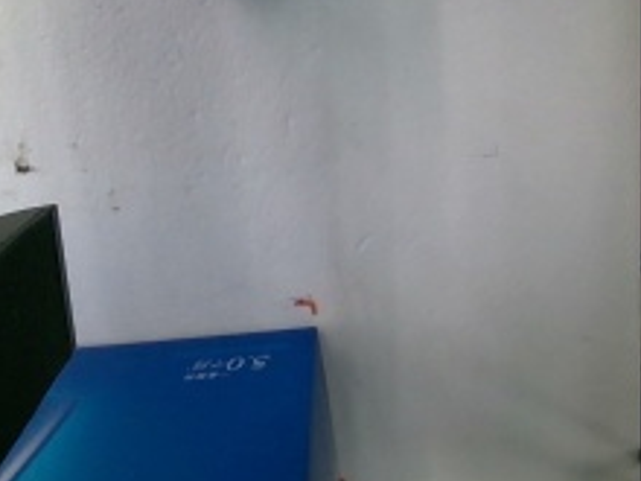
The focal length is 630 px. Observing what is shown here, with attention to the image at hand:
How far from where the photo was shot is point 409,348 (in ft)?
0.94

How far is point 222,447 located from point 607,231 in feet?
0.59

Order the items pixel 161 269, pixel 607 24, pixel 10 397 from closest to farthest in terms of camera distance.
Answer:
pixel 10 397 < pixel 607 24 < pixel 161 269

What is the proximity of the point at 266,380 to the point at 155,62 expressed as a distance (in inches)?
5.22

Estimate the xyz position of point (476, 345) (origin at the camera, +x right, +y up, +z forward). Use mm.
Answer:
(70, -47, 286)

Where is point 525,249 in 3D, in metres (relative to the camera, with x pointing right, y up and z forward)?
(0.087, -0.004, 0.271)

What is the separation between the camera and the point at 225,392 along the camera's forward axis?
0.24m

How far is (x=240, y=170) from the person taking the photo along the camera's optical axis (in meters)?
0.26

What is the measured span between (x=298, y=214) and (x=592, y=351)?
0.14 meters

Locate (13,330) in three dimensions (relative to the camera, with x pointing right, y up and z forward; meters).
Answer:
(-0.041, -0.012, 0.084)

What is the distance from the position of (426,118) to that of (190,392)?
142mm

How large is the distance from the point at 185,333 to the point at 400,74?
0.15 meters

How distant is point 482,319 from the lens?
282 mm

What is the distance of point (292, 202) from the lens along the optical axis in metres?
0.27

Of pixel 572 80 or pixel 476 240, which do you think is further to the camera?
pixel 476 240

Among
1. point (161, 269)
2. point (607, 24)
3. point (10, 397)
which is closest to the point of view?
point (10, 397)

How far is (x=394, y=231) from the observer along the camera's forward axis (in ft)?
0.89

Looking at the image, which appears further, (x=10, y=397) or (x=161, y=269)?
(x=161, y=269)

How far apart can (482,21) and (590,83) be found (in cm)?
5.0

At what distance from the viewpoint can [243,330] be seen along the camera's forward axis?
0.29m

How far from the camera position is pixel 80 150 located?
0.26 metres

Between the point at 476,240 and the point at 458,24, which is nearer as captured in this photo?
the point at 458,24

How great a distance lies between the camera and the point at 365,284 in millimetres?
278
